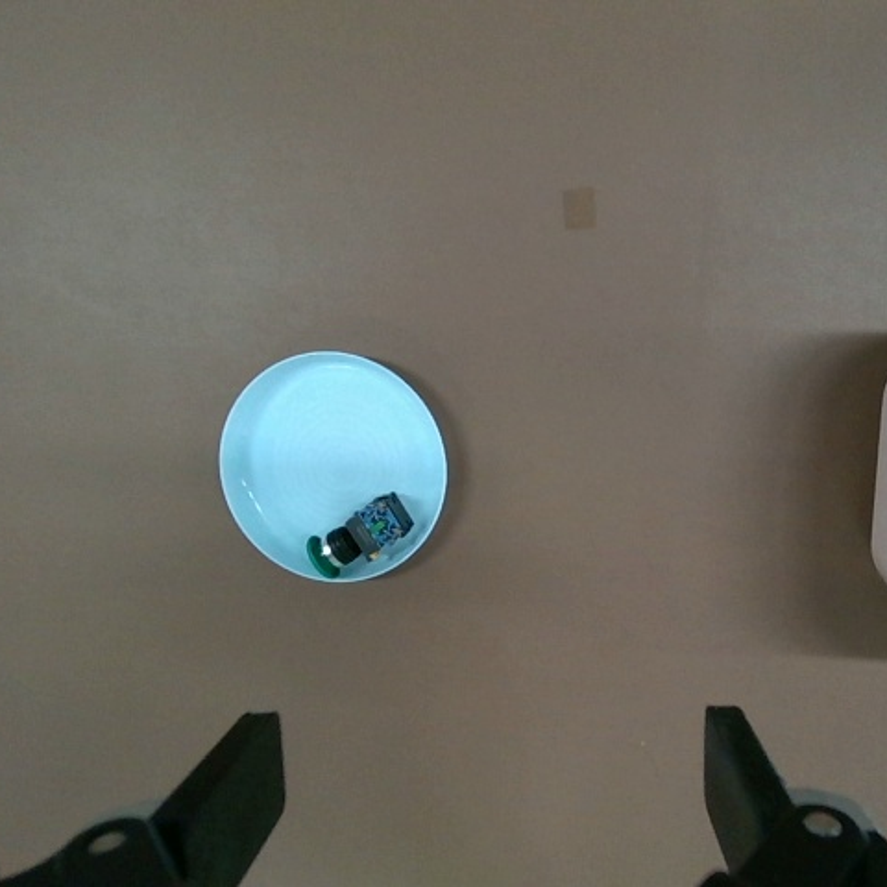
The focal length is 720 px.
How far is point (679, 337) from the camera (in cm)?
54.8
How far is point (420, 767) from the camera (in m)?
0.620
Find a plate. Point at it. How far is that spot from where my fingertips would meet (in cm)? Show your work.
Where the fingertips would meet: at (498, 722), depth ≈ 16.4 cm
Plate: at (326, 435), depth ≈ 58.3 cm
Ahead = object depth − fingertip depth = 58.3 − 16.4 = 41.9 cm
Right of the fingertips ≈ -16.7 cm
Down from the fingertips ≈ -7.5 cm
Straight-line distance = √(ahead² + right² + down²) = √(41.9² + (-16.7)² + (-7.5)²) = 45.7 cm
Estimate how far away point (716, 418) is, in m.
0.555
